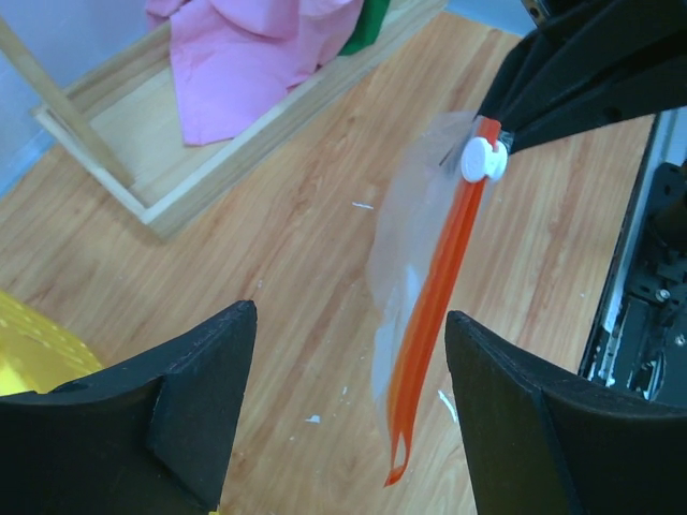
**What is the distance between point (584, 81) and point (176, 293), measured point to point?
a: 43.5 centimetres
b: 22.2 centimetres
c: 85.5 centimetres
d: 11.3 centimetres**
a: 43.5 centimetres

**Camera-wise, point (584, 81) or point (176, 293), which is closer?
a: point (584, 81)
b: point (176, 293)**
a: point (584, 81)

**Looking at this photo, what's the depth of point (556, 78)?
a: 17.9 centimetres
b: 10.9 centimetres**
a: 17.9 centimetres

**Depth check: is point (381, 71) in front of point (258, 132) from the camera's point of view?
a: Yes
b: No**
b: No

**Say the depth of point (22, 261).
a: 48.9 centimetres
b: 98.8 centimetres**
a: 48.9 centimetres

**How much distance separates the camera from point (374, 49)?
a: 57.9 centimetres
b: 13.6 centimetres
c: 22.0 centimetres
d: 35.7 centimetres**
a: 57.9 centimetres

